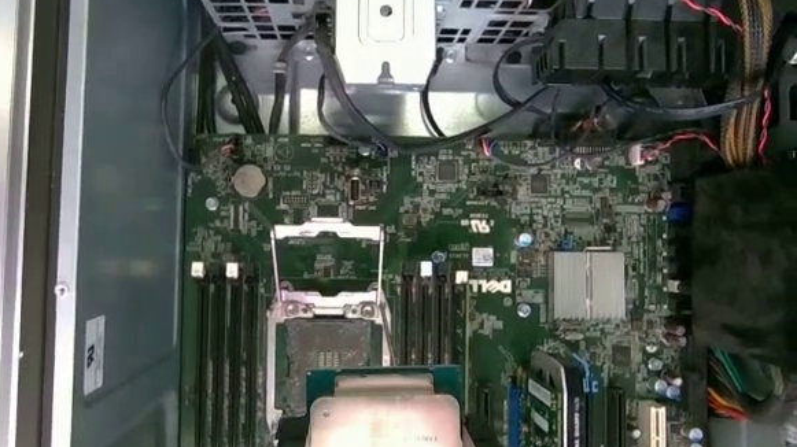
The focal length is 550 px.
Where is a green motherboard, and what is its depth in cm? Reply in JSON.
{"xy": [517, 274], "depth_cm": 33.8}
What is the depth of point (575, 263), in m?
0.331
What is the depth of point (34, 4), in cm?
19.0
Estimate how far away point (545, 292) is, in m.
0.338
